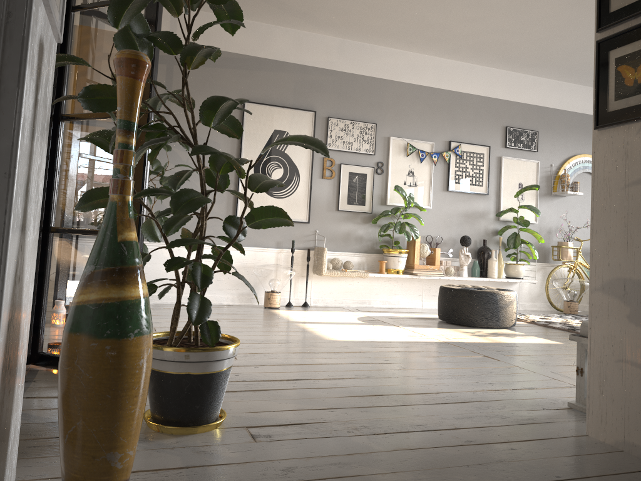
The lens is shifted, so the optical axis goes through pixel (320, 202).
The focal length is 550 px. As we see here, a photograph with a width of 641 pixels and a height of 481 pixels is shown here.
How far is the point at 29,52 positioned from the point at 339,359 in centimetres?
255

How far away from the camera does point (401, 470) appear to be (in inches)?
65.8

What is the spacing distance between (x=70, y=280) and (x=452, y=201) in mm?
4914

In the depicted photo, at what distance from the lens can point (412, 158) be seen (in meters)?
6.48

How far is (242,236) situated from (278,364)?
3.76 ft

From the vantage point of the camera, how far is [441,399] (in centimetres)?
250

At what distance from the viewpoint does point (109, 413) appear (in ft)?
4.15

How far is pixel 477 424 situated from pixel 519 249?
5158 millimetres

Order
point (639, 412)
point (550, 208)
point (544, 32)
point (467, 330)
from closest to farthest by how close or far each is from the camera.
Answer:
point (639, 412) < point (467, 330) < point (544, 32) < point (550, 208)

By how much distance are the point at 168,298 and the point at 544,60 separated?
505 centimetres

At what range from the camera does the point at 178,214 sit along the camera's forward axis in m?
1.80

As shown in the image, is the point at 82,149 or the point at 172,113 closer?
the point at 172,113

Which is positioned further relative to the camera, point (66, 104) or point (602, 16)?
point (66, 104)

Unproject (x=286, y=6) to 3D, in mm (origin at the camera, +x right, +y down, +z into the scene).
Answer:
(-339, -1947, 5504)

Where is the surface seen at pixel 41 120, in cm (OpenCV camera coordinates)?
(-70, -20, 138)

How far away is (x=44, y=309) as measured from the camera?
2664 mm

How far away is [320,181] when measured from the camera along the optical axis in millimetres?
6089

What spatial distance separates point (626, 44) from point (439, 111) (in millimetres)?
4621

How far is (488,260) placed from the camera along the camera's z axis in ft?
21.4

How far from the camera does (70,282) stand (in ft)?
8.57

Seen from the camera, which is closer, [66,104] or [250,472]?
[250,472]

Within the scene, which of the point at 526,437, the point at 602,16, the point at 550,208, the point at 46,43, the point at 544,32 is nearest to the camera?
the point at 46,43

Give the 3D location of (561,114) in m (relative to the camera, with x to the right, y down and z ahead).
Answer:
(3.17, -1.15, 7.30)
